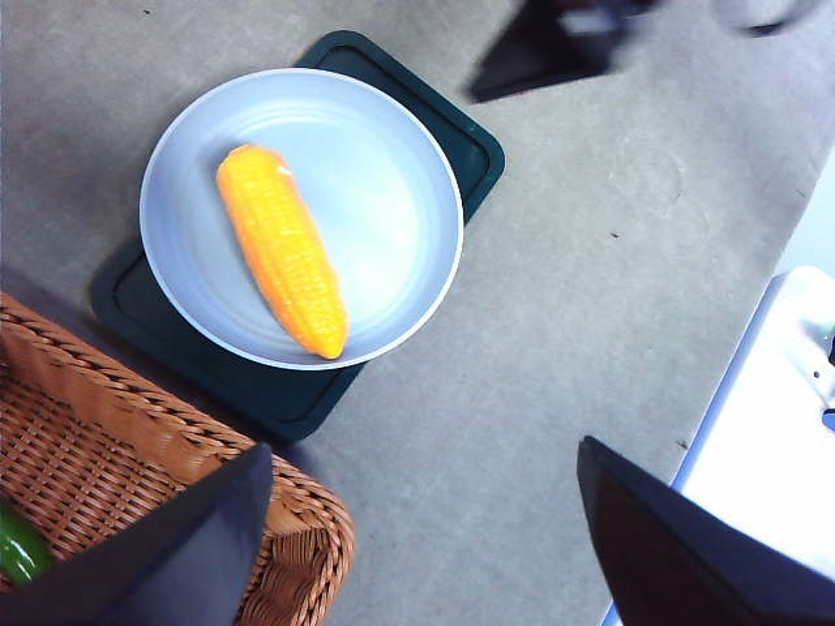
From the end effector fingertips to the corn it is 26.3 cm.
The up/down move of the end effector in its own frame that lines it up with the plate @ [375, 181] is 1.1 cm up.
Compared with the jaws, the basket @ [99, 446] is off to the left.
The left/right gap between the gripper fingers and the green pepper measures 20.9 cm to the left.
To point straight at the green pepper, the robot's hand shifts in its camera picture down.
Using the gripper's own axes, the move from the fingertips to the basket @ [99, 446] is 19.0 cm to the left, 12.2 cm down and 19.0 cm forward.
